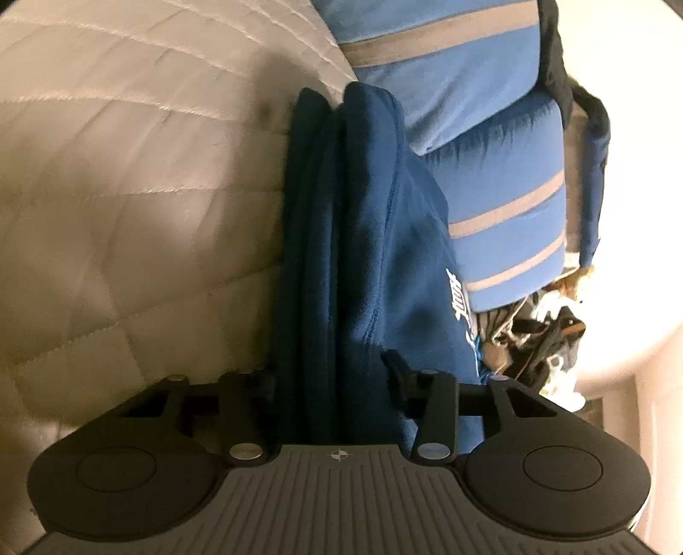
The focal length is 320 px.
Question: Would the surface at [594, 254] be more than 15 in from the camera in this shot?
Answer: Yes.

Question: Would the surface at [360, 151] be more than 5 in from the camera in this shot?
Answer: Yes.

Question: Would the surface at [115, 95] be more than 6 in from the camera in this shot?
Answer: No.

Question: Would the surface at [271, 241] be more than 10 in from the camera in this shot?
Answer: No.

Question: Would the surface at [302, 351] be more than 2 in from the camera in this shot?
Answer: Yes.

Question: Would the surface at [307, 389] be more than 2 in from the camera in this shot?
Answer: Yes.

